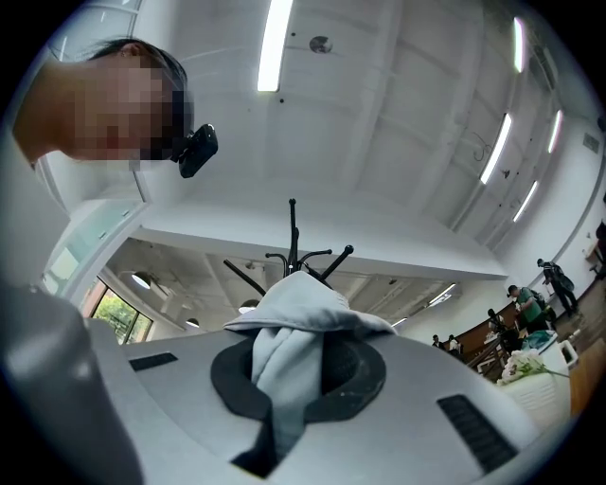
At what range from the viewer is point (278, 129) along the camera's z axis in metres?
1.79

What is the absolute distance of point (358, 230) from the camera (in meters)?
1.66

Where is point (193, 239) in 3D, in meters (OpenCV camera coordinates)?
(-1.041, -0.045, 1.153)

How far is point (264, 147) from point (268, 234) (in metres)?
1.49

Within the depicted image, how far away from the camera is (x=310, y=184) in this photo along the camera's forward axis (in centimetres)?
238.7

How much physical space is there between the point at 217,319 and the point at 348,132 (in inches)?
268.42

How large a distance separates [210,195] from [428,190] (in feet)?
12.60

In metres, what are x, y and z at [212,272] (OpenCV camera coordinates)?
(-2.524, 0.781, 3.518)

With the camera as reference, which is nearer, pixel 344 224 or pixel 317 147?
pixel 344 224

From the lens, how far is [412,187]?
2.26 meters

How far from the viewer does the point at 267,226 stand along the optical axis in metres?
1.42

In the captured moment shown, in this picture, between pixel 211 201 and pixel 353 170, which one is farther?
pixel 353 170

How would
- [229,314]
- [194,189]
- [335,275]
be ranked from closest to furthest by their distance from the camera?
[194,189], [335,275], [229,314]

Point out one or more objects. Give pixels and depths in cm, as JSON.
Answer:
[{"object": "garment", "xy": [294, 326], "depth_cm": 7.9}]

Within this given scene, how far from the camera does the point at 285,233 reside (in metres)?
1.39

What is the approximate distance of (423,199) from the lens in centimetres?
237.3

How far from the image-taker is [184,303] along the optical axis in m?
3.42

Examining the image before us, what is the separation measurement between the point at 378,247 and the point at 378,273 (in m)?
0.28
